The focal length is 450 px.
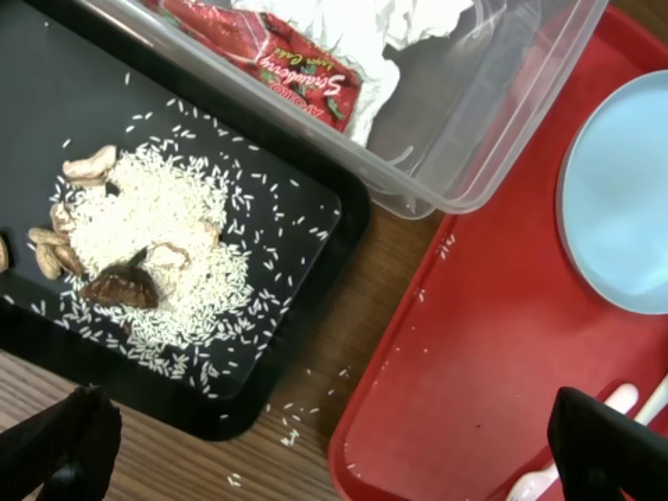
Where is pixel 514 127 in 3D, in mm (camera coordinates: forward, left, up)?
(230, -92, 63)

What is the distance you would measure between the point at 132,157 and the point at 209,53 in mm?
93

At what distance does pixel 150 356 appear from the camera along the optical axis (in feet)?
0.981

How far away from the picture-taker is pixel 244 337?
31.0 cm

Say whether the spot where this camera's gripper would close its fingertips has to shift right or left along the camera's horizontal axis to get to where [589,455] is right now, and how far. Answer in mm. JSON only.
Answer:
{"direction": "right", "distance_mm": 47}

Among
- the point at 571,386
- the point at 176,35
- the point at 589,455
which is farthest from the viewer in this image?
the point at 571,386

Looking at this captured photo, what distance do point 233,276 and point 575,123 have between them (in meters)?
0.281

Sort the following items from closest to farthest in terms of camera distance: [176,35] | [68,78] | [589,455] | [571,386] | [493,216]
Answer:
[589,455] → [176,35] → [68,78] → [493,216] → [571,386]

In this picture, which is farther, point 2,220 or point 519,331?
point 519,331

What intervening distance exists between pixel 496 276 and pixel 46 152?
12.52 inches

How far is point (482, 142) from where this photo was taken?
1.038ft

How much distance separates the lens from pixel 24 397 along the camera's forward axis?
0.288 meters

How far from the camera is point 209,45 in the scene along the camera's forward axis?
0.262m

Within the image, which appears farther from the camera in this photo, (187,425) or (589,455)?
(187,425)

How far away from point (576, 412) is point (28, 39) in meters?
0.332

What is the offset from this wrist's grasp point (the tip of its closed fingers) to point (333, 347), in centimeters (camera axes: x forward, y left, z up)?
(23.1, 0.0, -3.6)

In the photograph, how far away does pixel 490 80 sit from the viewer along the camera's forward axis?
0.321 meters

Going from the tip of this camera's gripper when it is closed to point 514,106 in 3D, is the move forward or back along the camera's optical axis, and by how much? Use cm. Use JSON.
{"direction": "forward", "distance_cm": 14.5}

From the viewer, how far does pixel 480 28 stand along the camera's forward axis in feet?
1.043

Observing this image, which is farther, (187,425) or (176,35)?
(187,425)

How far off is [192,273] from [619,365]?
350mm

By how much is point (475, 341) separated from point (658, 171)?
20.5 cm

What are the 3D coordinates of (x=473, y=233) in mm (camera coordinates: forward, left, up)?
(337, -104, 13)

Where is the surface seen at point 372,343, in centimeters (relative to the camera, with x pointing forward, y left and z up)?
(33.3, -2.8, -6.8)

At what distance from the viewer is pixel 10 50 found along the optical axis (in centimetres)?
26.7

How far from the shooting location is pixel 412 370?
33.8cm

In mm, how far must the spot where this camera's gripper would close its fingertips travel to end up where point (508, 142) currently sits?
182
